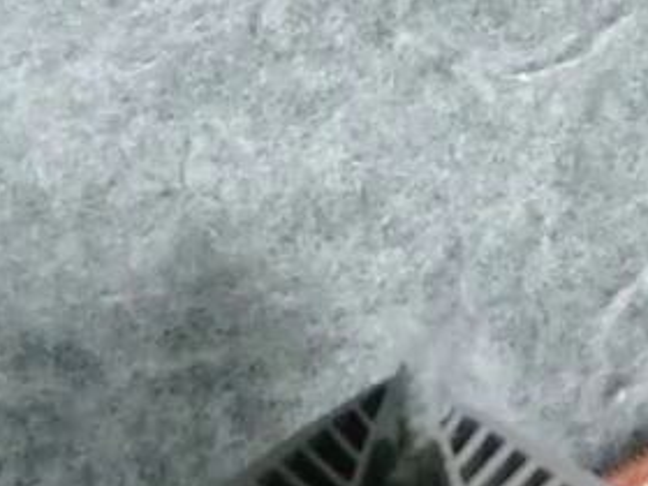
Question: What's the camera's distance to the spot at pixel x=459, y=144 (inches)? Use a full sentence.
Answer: In camera coordinates, the spot at pixel x=459, y=144 has a depth of 6.9 in.

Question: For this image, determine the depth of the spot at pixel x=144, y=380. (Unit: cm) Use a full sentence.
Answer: The spot at pixel x=144, y=380 is at a depth of 17.3 cm.

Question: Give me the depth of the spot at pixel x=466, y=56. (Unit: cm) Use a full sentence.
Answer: Relative to the camera, the spot at pixel x=466, y=56 sits at a depth of 17.8 cm.

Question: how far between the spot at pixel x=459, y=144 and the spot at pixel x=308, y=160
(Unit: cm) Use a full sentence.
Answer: In the real scene, the spot at pixel x=459, y=144 and the spot at pixel x=308, y=160 are separated by 2.5 cm, point to point.

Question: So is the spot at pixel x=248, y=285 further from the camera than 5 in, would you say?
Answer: yes

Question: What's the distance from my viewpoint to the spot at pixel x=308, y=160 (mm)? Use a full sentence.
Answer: The spot at pixel x=308, y=160 lies at roughly 178 mm from the camera.

